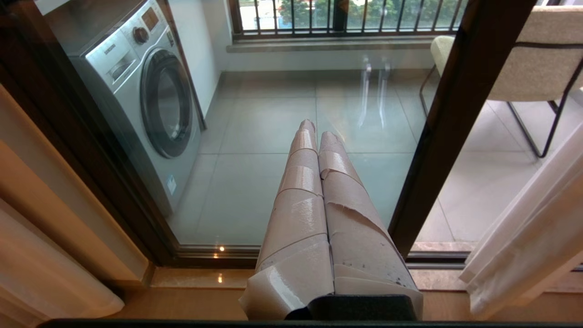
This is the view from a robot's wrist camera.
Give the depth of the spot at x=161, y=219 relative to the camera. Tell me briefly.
The depth is 970 mm.
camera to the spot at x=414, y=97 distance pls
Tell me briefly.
594 mm.
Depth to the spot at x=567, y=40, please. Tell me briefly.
Maybe 1029 mm.
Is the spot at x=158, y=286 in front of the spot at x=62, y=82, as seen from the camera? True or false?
False
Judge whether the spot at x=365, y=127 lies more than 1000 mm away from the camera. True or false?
False
